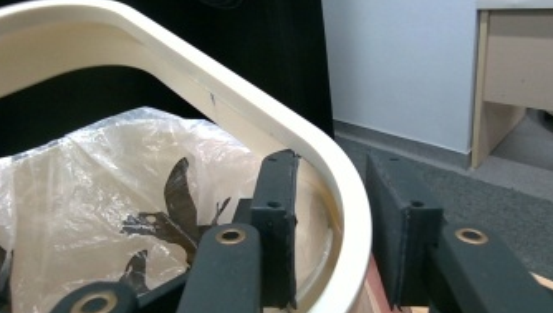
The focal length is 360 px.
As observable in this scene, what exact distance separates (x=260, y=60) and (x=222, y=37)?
0.690 ft

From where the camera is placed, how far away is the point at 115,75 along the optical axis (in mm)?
1333

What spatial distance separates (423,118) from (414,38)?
0.37 meters

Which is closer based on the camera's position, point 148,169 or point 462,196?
point 148,169

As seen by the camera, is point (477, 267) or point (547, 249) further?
point (547, 249)

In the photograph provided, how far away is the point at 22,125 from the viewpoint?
3.909 ft

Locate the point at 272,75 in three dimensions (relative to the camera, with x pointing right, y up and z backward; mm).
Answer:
(-17, 385, -1710)

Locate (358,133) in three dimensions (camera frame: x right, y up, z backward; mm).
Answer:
(455, 128, -1962)

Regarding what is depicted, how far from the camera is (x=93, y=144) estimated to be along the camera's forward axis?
19.3cm

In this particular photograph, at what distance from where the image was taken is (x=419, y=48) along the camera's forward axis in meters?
1.47

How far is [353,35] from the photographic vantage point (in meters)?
1.69

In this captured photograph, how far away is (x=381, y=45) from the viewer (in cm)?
160.0

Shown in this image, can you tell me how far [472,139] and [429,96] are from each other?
261mm

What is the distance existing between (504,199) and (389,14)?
886 millimetres

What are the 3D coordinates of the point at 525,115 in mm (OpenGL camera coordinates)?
(1327, 221, -1818)

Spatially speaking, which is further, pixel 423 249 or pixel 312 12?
pixel 312 12

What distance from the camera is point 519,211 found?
1270mm

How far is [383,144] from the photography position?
1.85m

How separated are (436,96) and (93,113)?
136.2cm

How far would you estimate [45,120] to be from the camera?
1.23 m

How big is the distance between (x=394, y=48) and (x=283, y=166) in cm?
161.6

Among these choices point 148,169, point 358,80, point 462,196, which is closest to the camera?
point 148,169

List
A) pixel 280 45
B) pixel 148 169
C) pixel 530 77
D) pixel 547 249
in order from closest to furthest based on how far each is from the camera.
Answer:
pixel 148 169 < pixel 547 249 < pixel 530 77 < pixel 280 45
